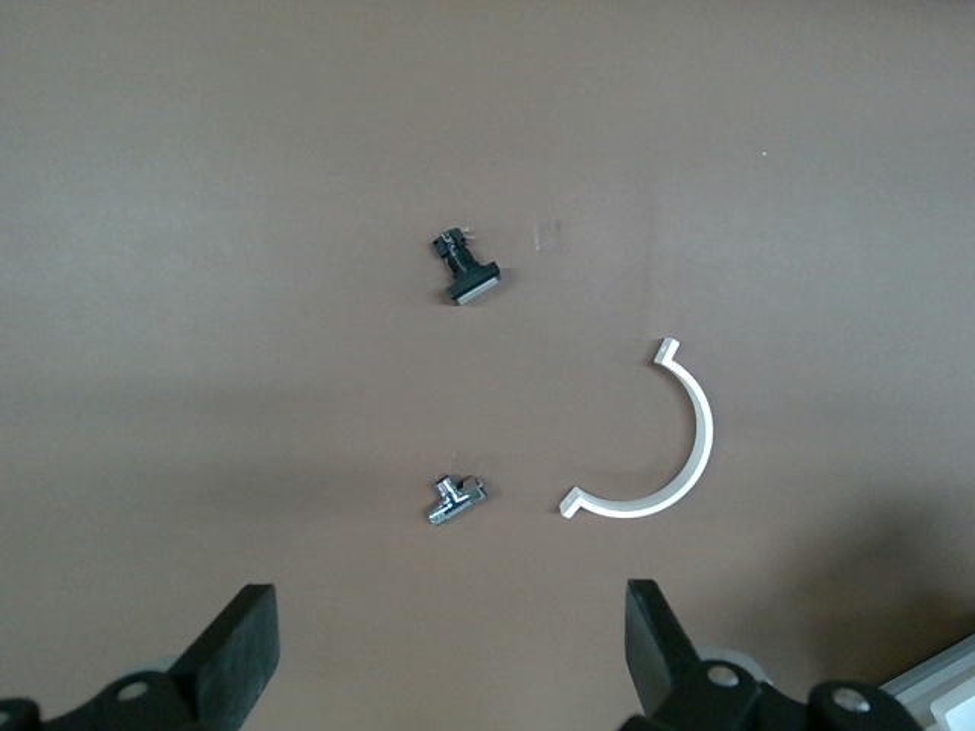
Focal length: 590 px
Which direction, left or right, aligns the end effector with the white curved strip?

Right

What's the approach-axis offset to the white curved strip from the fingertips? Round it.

15 inches

